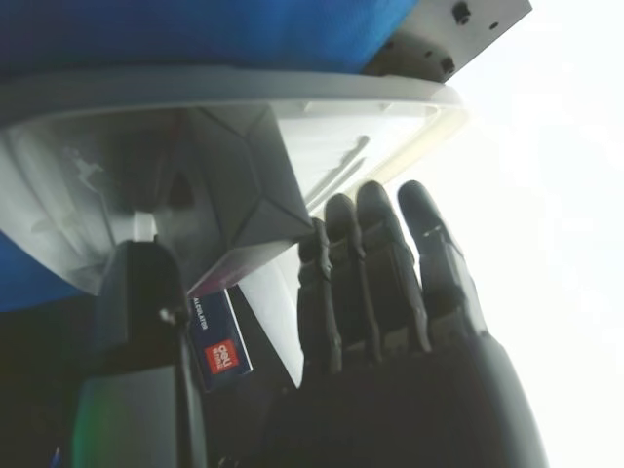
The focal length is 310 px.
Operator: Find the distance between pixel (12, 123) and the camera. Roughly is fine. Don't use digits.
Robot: eighty millimetres
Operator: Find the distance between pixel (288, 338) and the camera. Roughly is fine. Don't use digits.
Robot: four hundred sixty-seven millimetres
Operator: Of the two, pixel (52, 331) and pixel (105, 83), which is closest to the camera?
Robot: pixel (105, 83)
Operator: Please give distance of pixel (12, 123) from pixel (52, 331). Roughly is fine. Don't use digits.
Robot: three hundred eighty-six millimetres
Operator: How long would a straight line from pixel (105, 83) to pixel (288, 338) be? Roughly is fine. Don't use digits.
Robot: four hundred twenty-seven millimetres
